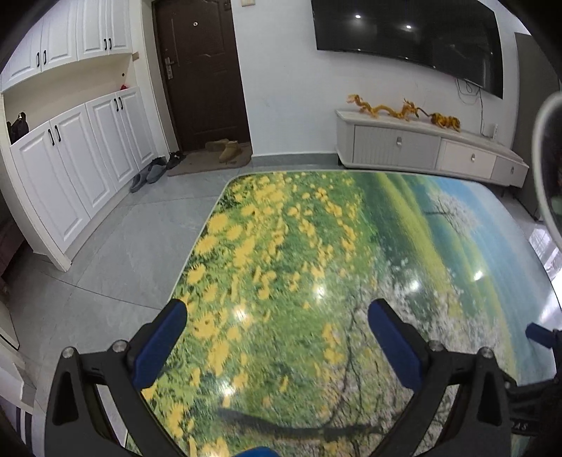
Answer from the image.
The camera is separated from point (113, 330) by 64.2 centimeters.
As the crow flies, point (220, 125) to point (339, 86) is 123.5 centimeters.
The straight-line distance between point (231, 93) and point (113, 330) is 198.1 centimeters.
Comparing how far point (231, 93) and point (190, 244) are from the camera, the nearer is point (190, 244).
